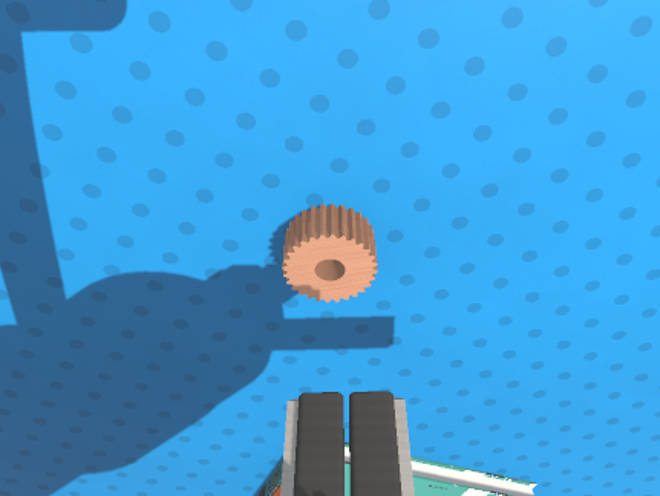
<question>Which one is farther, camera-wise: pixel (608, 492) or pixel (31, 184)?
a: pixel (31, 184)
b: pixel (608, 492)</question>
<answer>b</answer>
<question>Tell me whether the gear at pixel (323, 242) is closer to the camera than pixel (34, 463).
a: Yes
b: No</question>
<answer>a</answer>
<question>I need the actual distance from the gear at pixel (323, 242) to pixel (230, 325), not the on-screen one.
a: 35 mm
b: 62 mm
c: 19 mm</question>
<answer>b</answer>
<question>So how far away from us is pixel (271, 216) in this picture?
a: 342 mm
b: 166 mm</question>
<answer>b</answer>
